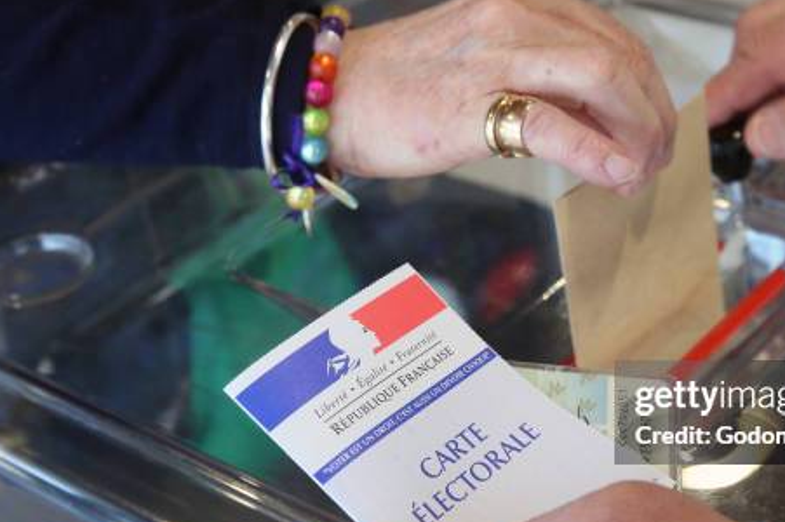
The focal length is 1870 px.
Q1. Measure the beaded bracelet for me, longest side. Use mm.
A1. 77 millimetres

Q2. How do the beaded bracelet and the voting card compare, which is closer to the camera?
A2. The voting card

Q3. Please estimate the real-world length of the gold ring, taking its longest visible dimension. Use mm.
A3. 21 millimetres

